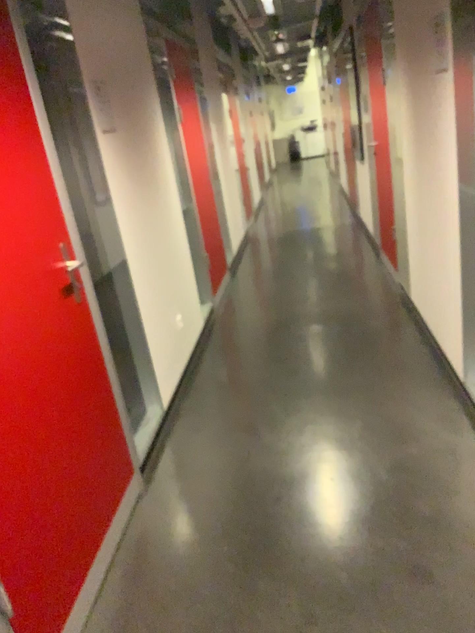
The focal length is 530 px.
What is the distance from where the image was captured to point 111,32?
2721mm

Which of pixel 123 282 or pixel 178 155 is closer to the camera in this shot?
pixel 123 282

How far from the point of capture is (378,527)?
192 cm

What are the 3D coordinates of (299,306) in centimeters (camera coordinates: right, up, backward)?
(48, 8, -418)

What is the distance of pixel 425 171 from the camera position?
8.71ft

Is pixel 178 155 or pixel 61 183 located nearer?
pixel 61 183

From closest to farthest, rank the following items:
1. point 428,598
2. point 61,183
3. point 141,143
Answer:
point 428,598 < point 61,183 < point 141,143

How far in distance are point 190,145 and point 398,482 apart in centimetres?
309

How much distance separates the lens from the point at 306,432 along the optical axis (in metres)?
2.55

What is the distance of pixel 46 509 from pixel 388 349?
225 centimetres

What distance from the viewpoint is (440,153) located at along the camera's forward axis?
7.66ft

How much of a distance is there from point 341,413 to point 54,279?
5.07ft

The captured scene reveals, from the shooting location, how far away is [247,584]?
177 centimetres

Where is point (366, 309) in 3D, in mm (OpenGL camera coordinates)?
(945, 52, -3922)

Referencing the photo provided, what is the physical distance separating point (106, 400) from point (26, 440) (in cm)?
61

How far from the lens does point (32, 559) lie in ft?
5.00

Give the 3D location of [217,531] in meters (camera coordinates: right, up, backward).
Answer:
(-0.07, -0.82, -2.03)

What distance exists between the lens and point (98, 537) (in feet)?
6.30

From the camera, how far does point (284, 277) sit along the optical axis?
16.2ft

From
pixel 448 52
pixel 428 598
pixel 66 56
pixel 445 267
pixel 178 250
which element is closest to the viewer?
pixel 428 598

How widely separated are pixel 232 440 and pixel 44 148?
60.7 inches

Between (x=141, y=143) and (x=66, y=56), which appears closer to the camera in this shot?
(x=66, y=56)

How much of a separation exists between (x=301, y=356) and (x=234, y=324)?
85cm
